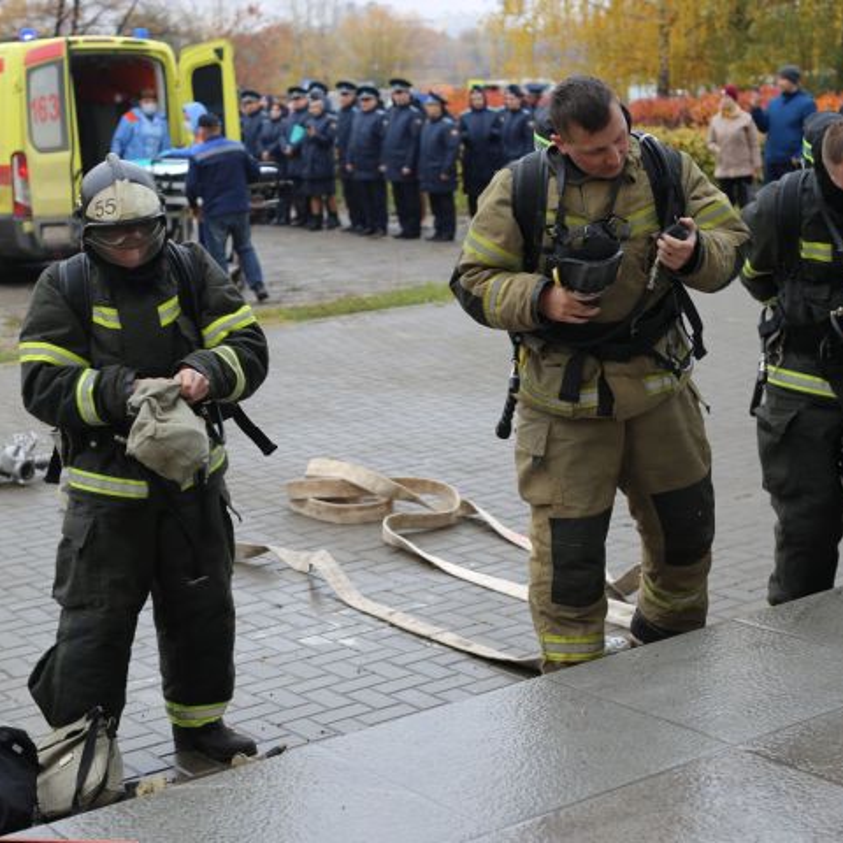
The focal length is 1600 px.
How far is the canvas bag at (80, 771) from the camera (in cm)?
429.7
